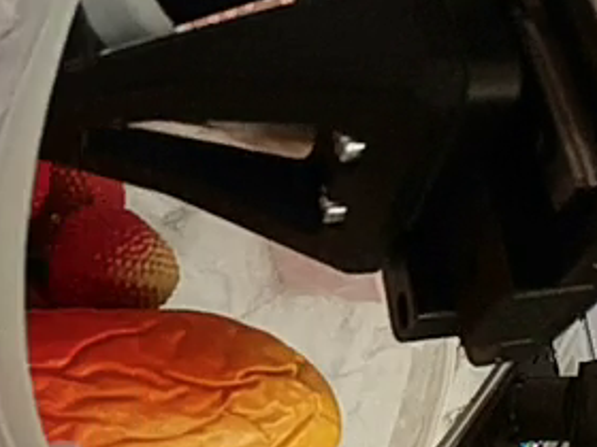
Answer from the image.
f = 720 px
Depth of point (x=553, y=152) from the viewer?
I'd say 102 mm.
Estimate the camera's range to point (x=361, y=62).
It's 101 mm away.
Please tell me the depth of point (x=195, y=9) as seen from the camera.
Looks like 123 mm.
